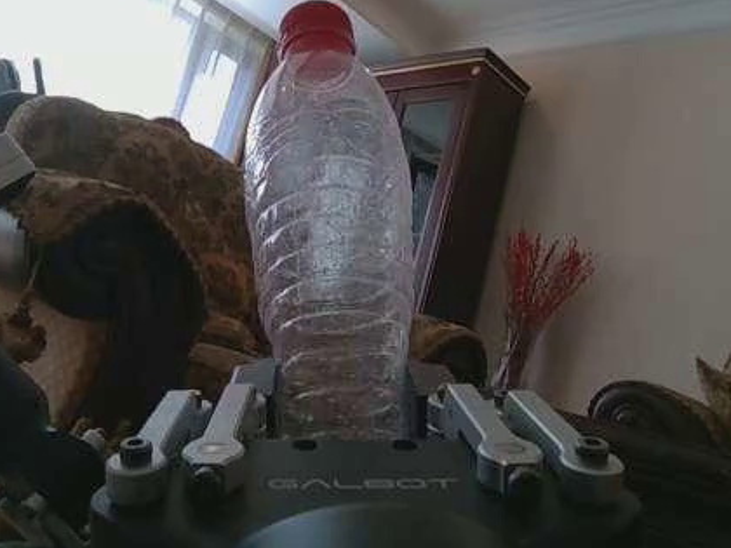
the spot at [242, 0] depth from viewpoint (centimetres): 376
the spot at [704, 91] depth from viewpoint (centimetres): 292
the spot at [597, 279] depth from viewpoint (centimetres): 300
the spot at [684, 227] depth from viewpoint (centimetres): 283
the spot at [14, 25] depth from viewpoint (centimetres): 315
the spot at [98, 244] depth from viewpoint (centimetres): 101
